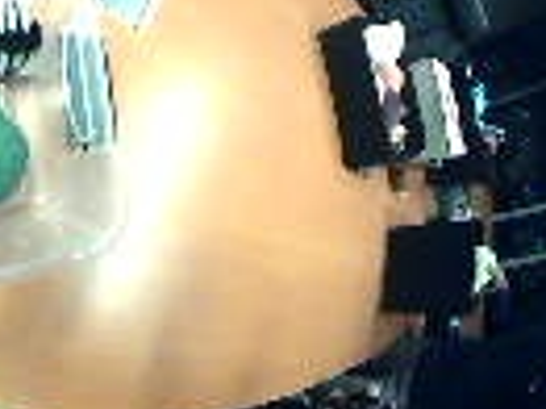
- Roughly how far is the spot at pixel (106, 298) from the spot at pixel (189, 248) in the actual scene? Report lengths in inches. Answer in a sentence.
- Going straight from the spot at pixel (106, 298) to the spot at pixel (189, 248) covers 5.7 in.
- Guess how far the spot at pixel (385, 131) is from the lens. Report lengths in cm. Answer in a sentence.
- The spot at pixel (385, 131) appears at a camera distance of 76.6 cm.
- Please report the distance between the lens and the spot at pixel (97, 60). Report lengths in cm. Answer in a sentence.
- From where the picture was taken, the spot at pixel (97, 60) is about 20.0 cm away.
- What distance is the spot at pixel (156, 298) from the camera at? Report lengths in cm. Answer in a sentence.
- From the viewpoint of this photo, the spot at pixel (156, 298) is 45.7 cm away.
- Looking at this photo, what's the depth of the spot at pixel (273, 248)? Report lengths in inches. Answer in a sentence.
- The camera is separated from the spot at pixel (273, 248) by 25.4 in.
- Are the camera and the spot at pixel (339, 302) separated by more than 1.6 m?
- no
